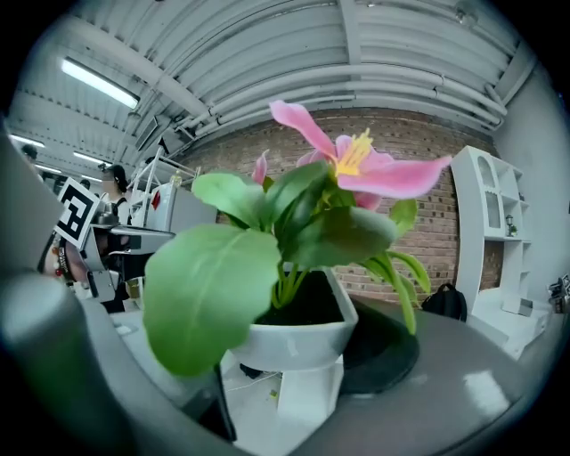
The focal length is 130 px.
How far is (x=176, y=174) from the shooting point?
1043 millimetres

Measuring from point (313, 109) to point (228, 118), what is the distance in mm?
985

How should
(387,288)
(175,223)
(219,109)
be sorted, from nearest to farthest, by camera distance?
(387,288) → (175,223) → (219,109)

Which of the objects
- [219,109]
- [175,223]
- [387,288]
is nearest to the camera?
[387,288]

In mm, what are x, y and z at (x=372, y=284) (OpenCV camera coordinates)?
(658, 425, 861)

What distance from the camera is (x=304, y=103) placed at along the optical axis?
105.2 centimetres

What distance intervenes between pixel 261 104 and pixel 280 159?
0.669 m

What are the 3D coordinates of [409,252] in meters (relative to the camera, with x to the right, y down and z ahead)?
(0.931, 0.184, 0.787)

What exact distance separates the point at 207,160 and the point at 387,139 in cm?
214.4

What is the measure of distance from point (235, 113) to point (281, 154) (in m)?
0.785

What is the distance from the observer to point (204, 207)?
1.213 m

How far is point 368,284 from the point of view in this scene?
87.2 centimetres

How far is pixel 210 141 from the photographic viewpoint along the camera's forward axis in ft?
5.542

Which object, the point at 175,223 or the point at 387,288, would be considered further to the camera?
the point at 175,223

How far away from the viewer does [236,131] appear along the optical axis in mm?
1509

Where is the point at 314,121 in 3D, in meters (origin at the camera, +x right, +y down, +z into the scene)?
(0.306, -1.093, 1.151)

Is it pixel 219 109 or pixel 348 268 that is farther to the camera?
pixel 219 109

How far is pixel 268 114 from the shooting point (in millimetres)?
1295

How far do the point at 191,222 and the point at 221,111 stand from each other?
4.413 ft

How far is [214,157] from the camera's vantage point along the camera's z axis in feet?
5.228

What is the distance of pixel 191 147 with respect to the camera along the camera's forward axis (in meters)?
1.881

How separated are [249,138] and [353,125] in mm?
1141
